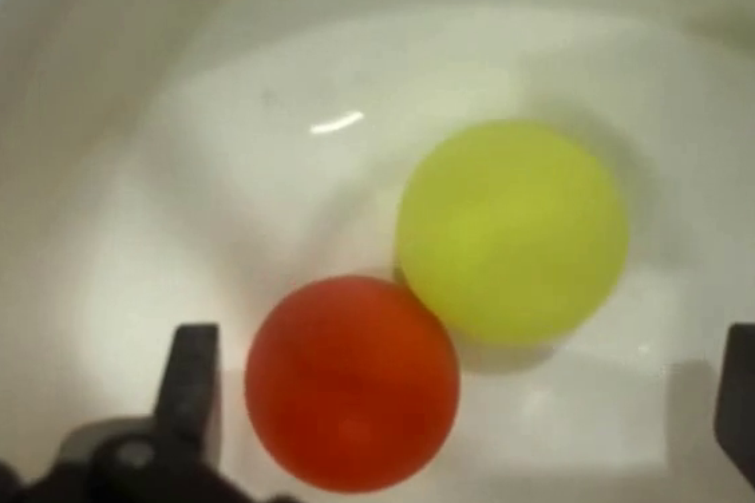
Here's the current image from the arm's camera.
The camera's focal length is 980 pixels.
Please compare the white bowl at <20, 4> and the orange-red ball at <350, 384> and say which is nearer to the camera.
white bowl
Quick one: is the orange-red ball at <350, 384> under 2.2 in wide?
Yes
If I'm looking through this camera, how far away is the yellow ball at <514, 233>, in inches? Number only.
6.4
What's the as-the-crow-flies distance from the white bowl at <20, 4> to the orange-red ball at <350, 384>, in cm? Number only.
8.3
